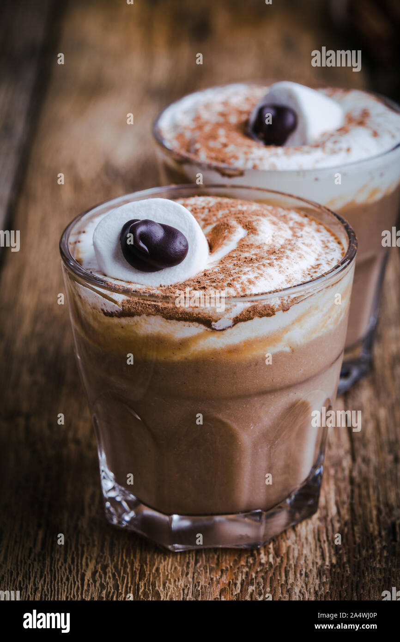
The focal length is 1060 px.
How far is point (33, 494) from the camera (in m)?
0.329
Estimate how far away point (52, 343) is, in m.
0.413
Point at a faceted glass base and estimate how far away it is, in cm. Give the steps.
Pixel: (210, 525)
Opposite edges: (108, 519), (316, 510)
Size in pixels = √((316 − 108)² + (519 − 510)²) = 208 px
True size ≈ 6.1 cm
Depth = focal length × true size / size in pixels = 1060 × 6.1 / 208 = 31.1 cm
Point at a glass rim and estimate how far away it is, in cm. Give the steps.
Pixel: (236, 299)
Opposite edges: (59, 247), (354, 247)
Size in pixels = 354 − 59 = 295 px
True size ≈ 7.7 cm
Depth = focal length × true size / size in pixels = 1060 × 7.7 / 295 = 27.7 cm
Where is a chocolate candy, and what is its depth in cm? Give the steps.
Pixel: (152, 245)
Opposite edges: (120, 238), (187, 252)
Size in pixels = √((187 − 120)² + (252 − 238)²) = 68 px
True size ≈ 1.8 cm
Depth = focal length × true size / size in pixels = 1060 × 1.8 / 68 = 28.1 cm
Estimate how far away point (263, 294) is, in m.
0.264
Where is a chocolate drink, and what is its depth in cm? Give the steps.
Pixel: (211, 365)
Opposite edges: (193, 547), (229, 190)
Size in pixels = √((229 − 193)² + (547 − 190)²) = 359 px
True size ≈ 9.8 cm
Depth = focal length × true size / size in pixels = 1060 × 9.8 / 359 = 28.9 cm
